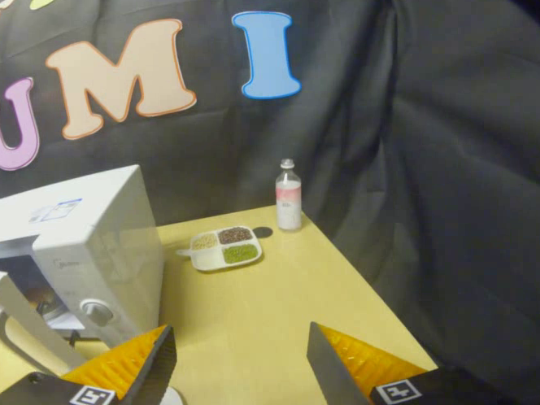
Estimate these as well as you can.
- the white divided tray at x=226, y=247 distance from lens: 559 millimetres
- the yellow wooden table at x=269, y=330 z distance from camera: 352 millimetres
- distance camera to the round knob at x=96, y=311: 233 millimetres
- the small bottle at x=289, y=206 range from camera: 579 millimetres
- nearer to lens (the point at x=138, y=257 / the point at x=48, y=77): the point at x=138, y=257
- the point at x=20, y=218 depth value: 254 millimetres
